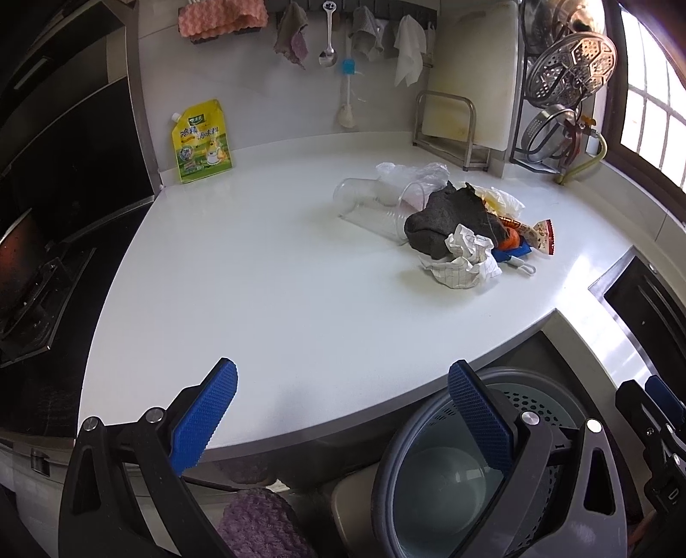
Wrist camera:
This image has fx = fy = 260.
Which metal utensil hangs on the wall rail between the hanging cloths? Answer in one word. Spoon
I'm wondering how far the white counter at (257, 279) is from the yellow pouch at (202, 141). 44.0 centimeters.
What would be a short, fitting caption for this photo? Robot grippers facing a kitchen counter
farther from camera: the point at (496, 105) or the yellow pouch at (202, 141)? The yellow pouch at (202, 141).
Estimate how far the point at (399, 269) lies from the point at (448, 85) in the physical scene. 54.3 centimeters.
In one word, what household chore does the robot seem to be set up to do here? Cleaning
